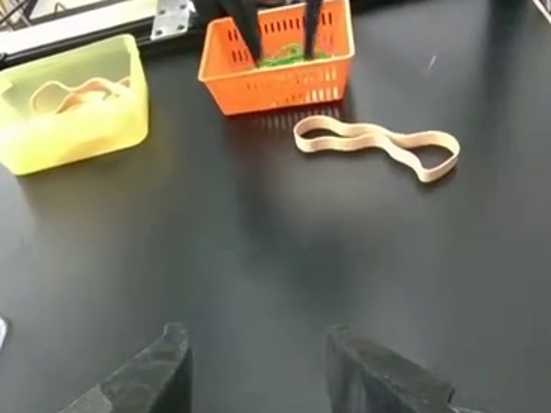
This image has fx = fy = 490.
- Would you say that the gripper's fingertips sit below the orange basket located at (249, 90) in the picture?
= yes
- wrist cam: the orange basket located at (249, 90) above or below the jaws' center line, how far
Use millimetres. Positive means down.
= -50
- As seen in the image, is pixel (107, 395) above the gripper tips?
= no
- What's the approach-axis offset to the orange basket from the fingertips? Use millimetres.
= 431
